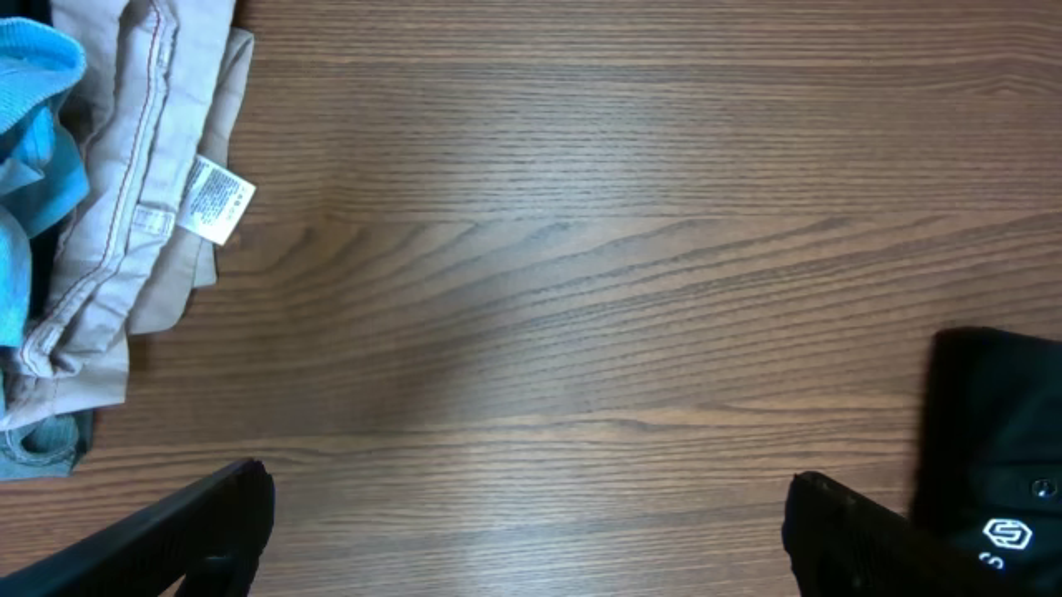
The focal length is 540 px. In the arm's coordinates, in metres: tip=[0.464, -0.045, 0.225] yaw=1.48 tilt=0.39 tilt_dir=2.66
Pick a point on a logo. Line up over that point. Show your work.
Logo: at (1008, 533)
Where the gripper would land: (471, 318)
Error right in the picture ≈ 0.333 m
Error up in the picture ≈ -0.131 m
Picture right, in the arm's axes = (cos(yaw), sin(yaw)) = (cos(1.48), sin(1.48)) = (0.091, 0.996)
Picture up, in the arm's axes = (-sin(yaw), cos(yaw)) = (-0.996, 0.091)
Move = error right × picture right + error up × picture up = 0.333 × (0.091, 0.996) + (-0.131) × (-0.996, 0.091) = (0.161, 0.320) m
New position = tip + move = (0.464, -0.045) + (0.161, 0.320) = (0.625, 0.275) m
Distance to move = √(0.161² + 0.320²) = 0.358 m
Lined up already (within 0.02 m)? 0.358 ≥ 0.02, so no
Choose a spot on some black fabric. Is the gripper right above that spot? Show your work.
Black fabric: at (989, 470)
Where the gripper would land: (471, 318)
Error right in the picture ≈ 0.324 m
Error up in the picture ≈ -0.093 m
Picture right, in the arm's axes = (cos(yaw), sin(yaw)) = (cos(1.48), sin(1.48)) = (0.091, 0.996)
Picture up, in the arm's axes = (-sin(yaw), cos(yaw)) = (-0.996, 0.091)
Move = error right × picture right + error up × picture up = 0.324 × (0.091, 0.996) + (-0.093) × (-0.996, 0.091) = (0.122, 0.314) m
New position = tip + move = (0.464, -0.045) + (0.122, 0.314) = (0.586, 0.269) m
Distance to move = √(0.122² + 0.314²) = 0.337 m
Lined up (within 0.02 m)? 0.337 ≥ 0.02, so no
